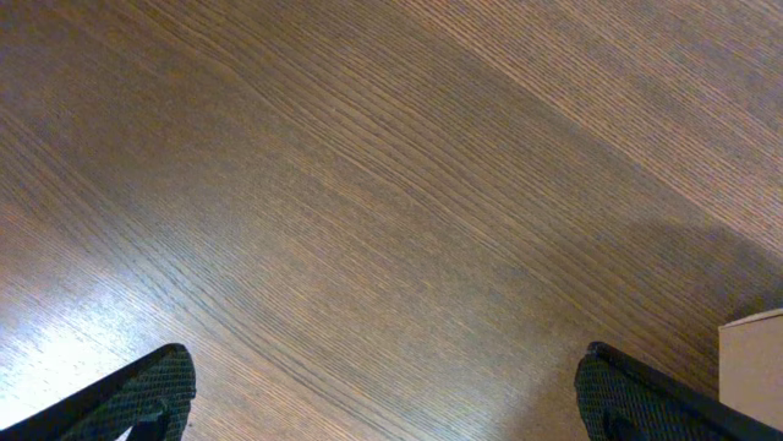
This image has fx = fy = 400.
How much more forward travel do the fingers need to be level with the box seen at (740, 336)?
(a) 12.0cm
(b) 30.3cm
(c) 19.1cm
a
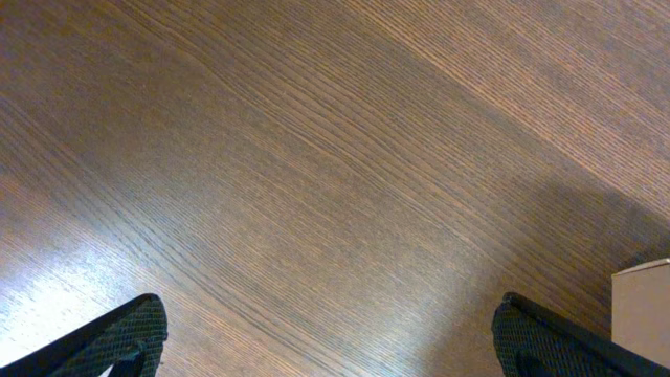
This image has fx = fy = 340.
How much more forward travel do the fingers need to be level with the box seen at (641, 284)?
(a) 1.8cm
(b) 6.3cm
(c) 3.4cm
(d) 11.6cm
d
